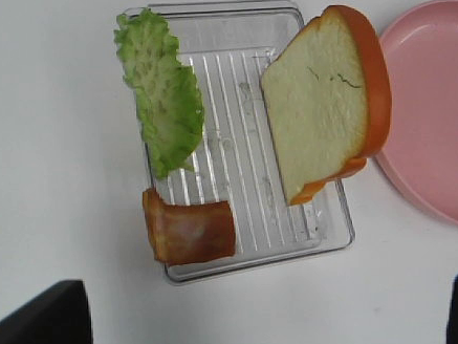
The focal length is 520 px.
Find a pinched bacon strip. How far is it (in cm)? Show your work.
Position in the image: (188, 234)
Edge pixels: (148, 228), (232, 218)
Apparent span = √((232 - 148)² + (228 - 218)²) = 85 px
True span ≈ 6.3 cm
Depth = focal length × true span / apparent span = 520 × 6.3 / 85 = 38.5 cm
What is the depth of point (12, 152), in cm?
36.2
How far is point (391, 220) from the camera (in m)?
0.42
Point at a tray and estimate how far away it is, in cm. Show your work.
Position in the image: (232, 40)
Edge pixels: (207, 4), (262, 264)
Apparent span = √((262 - 207)² + (264 - 4)²) = 266 px
True span ≈ 21.2 cm
Depth = focal length × true span / apparent span = 520 × 21.2 / 266 = 41.4 cm
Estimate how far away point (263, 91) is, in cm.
42.4
